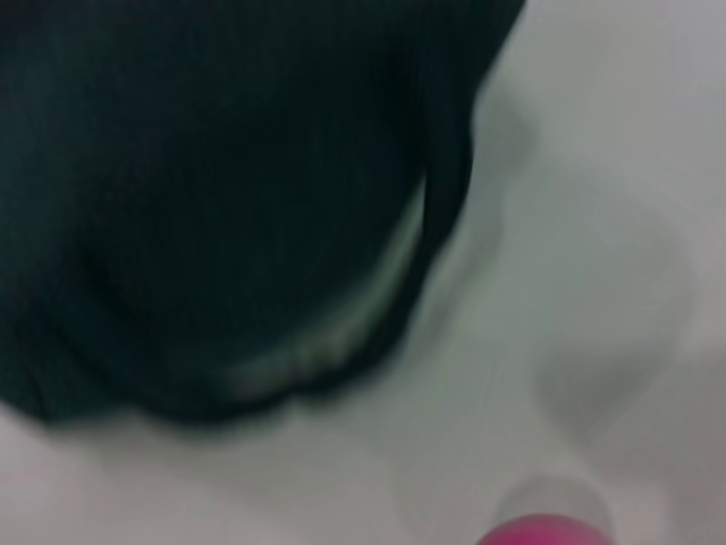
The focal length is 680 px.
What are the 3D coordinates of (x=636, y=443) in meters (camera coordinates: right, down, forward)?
(0.117, 0.074, 0.305)

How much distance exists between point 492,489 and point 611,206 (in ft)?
0.49

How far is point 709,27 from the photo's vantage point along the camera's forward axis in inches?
14.61

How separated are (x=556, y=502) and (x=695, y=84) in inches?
8.87

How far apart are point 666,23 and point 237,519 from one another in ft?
1.09

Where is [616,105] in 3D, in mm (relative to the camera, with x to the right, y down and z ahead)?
(127, -88, 357)

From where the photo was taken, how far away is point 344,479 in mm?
307

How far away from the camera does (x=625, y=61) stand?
14.38 inches

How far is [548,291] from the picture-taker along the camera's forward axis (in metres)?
0.33

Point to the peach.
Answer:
(545, 531)

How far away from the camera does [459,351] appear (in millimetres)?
326

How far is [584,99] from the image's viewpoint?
0.36 m

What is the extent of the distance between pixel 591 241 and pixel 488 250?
0.05 metres

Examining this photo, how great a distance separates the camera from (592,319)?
32.6cm

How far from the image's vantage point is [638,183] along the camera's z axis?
0.34 meters
